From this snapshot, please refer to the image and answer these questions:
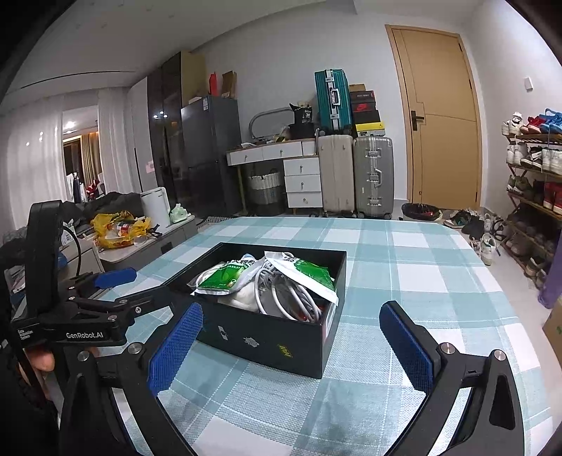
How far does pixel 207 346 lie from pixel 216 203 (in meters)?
2.355

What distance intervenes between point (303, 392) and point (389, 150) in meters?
1.808

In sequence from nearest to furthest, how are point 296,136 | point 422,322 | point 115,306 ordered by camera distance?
point 115,306, point 422,322, point 296,136

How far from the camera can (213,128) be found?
1.959 metres

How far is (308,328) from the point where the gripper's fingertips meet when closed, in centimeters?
2.8

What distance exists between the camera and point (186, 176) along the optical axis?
249.1 centimetres

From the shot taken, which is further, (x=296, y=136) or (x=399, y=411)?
(x=296, y=136)

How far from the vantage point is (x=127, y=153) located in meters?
2.527

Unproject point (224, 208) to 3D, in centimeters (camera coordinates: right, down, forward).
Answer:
(-75.1, -39.2, 233.9)

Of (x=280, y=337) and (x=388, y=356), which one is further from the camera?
(x=388, y=356)

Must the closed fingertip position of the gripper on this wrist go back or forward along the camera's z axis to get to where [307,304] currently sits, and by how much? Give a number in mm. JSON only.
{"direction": "forward", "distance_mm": 30}

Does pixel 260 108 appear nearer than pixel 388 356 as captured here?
No

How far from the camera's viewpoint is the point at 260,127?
219.9 cm

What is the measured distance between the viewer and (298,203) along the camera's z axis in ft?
6.748

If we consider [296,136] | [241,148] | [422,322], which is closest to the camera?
[422,322]

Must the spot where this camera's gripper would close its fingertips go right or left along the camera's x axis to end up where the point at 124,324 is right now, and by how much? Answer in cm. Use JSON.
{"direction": "left", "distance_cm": 11.1}

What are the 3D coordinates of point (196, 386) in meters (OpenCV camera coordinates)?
(-0.092, 0.139, 0.160)

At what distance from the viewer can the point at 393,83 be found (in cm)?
156.3

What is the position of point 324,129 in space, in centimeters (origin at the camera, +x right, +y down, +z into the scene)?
(28.9, -101.5, 171.6)

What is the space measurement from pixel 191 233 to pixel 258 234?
0.781m

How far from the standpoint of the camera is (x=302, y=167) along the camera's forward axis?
188.4 centimetres

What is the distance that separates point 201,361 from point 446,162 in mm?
2507

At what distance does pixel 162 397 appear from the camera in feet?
0.465

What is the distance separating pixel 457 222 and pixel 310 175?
1.390 meters

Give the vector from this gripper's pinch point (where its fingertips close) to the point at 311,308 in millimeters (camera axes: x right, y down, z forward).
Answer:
(14, 13, 29)

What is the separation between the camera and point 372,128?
1.590 meters

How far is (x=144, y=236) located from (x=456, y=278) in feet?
3.692
